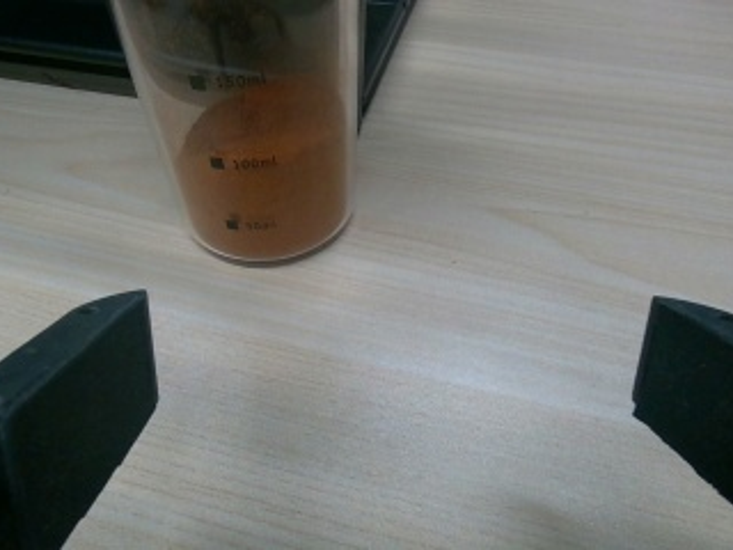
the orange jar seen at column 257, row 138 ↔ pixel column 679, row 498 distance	17.5 cm
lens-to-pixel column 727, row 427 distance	7.8 cm
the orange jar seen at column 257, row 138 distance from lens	16.8 cm
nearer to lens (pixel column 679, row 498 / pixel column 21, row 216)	pixel column 679, row 498
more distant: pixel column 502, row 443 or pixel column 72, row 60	pixel column 72, row 60
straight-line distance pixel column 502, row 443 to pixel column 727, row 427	9.1 cm
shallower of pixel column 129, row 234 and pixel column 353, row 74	pixel column 353, row 74
